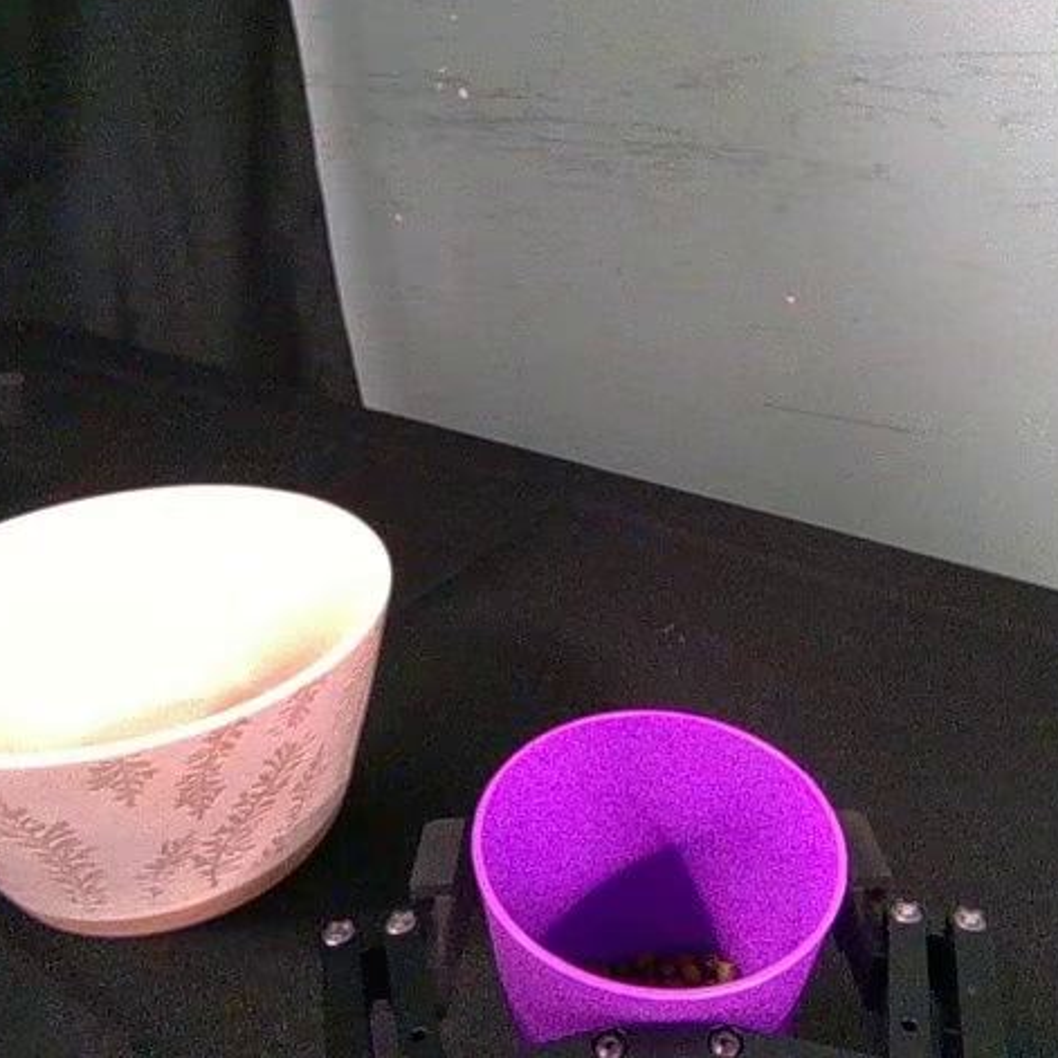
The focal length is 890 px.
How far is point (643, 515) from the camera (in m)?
0.442
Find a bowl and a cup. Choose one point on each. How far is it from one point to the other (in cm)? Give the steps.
Bowl: pixel (115, 699), depth ≈ 28.6 cm
Cup: pixel (607, 845), depth ≈ 16.5 cm
Gap in the image plane ≈ 15.6 cm
Depth gap = 28.6 − 16.5 = 12.1 cm
Total distance = √(gap in the image plane² + depth gap²) = √(15.6² + 12.1²) = 19.7 cm
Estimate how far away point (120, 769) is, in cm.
17.8
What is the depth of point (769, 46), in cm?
64.5
